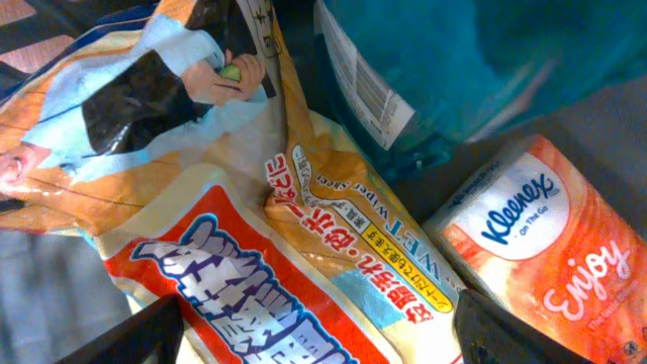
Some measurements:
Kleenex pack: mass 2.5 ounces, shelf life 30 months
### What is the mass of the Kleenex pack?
The Kleenex pack has a mass of 2.5 ounces.

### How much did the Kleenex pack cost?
Can't tell from the photo.

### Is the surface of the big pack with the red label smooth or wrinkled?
Wrinkled.

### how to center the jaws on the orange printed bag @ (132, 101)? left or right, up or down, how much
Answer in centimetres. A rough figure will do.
left: 4; up: 6

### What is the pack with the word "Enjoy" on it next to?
It is next to a yellow-orange pack with Japanese writing on it.

